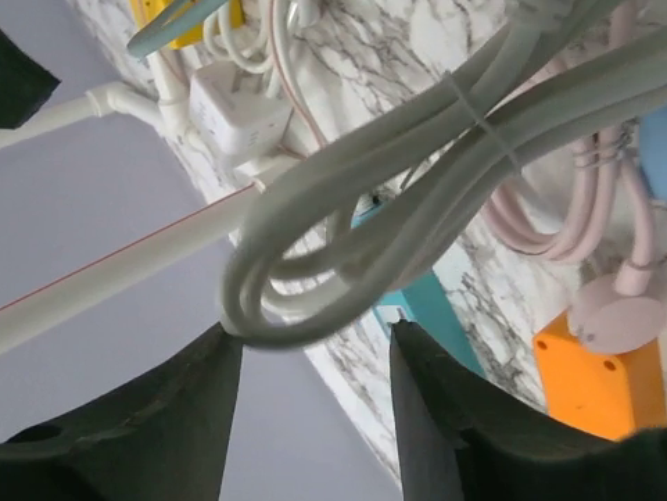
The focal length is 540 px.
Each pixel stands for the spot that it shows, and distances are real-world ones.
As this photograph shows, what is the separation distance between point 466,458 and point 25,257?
25.56 inches

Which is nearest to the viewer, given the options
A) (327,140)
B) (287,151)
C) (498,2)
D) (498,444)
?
(498,444)

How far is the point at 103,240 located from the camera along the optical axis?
64.0cm

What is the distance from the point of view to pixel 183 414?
0.093 metres

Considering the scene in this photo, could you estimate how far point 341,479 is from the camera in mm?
641

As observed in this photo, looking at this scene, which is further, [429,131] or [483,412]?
[429,131]

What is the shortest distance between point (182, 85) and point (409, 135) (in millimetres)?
452

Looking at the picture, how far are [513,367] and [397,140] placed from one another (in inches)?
10.52

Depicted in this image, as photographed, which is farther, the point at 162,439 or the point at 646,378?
the point at 646,378

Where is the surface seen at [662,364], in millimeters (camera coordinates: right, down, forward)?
(160, 55, 257)

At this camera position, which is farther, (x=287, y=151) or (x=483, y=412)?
(x=287, y=151)

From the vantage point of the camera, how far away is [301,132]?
0.416m

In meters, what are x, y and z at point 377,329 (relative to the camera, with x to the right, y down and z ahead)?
(0.039, 0.070, 0.477)

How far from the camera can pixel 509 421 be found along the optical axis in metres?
0.079

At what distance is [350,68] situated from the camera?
0.335 meters

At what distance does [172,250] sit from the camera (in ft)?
1.213

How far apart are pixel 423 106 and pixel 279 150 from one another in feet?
1.048

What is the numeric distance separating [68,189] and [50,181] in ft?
0.072

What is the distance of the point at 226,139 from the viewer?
0.388 metres

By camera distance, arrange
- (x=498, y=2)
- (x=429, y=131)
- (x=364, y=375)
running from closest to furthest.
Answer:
(x=429, y=131)
(x=498, y=2)
(x=364, y=375)

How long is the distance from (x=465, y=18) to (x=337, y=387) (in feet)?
1.545

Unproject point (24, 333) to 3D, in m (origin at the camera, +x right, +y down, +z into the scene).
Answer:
(-0.184, 0.050, 0.323)

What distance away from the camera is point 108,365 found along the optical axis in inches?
23.63
